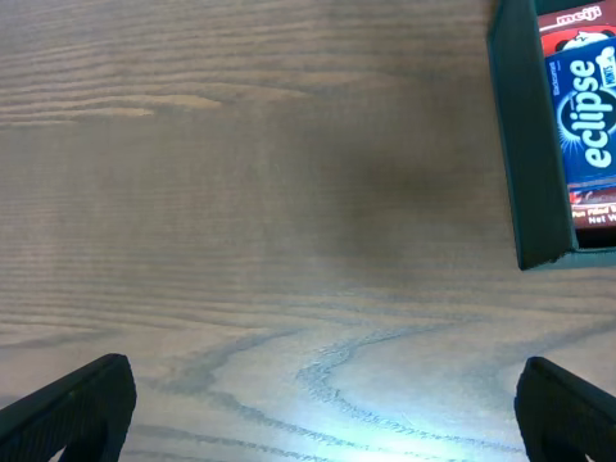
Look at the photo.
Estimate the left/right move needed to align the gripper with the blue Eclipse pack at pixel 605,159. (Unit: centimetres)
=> 14.5 centimetres right
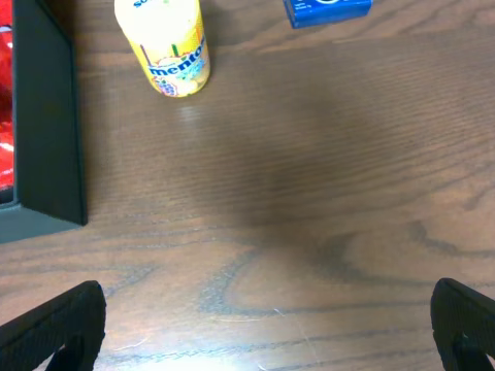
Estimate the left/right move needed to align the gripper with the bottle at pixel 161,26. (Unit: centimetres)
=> 6.8 centimetres left
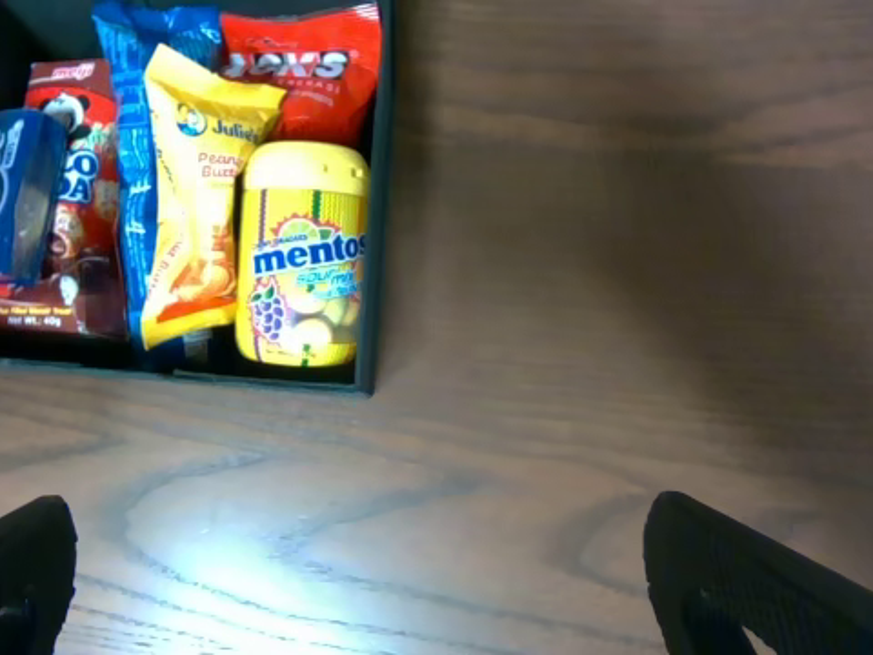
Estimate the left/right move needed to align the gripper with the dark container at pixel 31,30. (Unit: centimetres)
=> 16.8 centimetres left
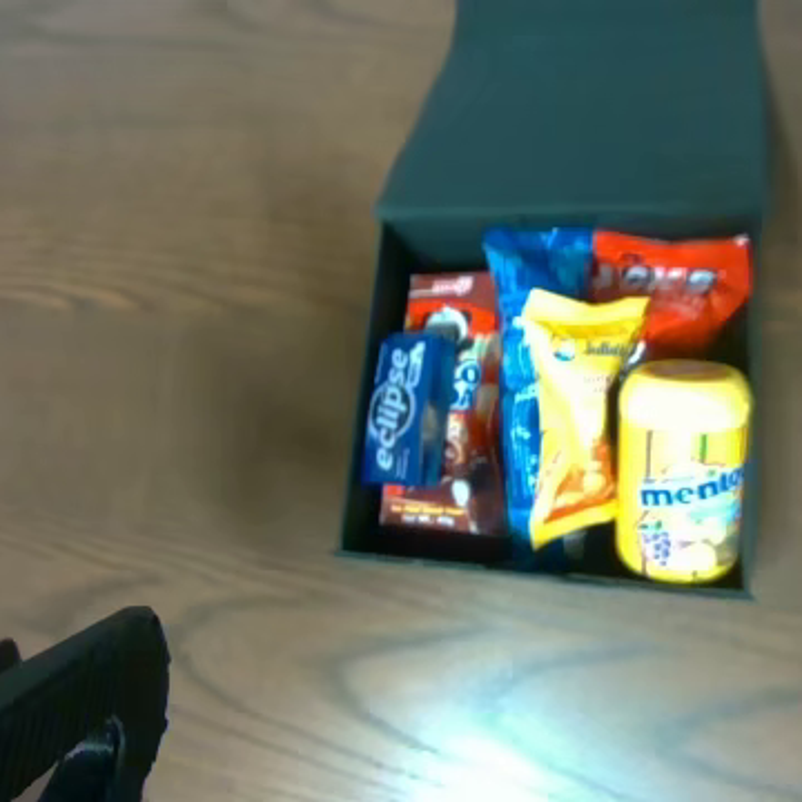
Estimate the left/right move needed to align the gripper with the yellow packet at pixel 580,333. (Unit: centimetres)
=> 3.2 centimetres right
